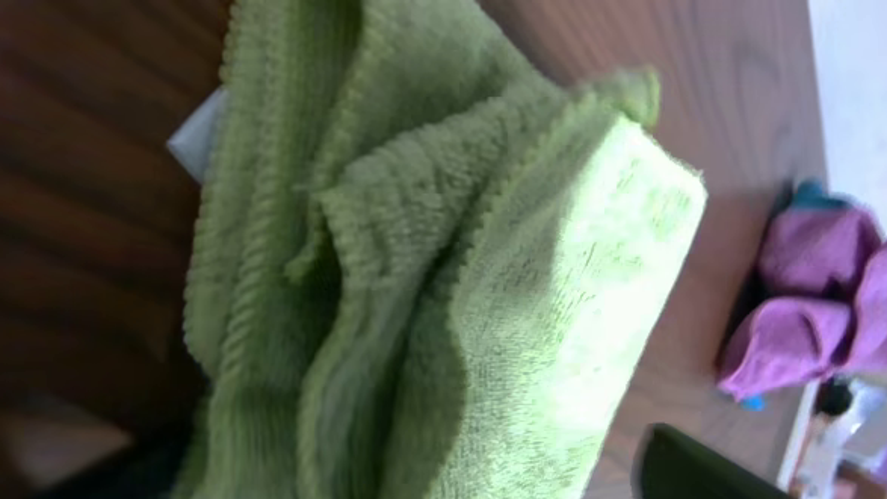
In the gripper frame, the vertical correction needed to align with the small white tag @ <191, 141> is 2in up.
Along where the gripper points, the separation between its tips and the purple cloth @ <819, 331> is 10in.
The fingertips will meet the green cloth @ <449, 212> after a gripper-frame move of 0in right, 2in up and 0in forward.
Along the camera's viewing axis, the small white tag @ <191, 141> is 3in out.
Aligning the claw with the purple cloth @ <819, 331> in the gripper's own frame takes 12in right and 5in down.
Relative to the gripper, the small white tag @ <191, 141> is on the left.
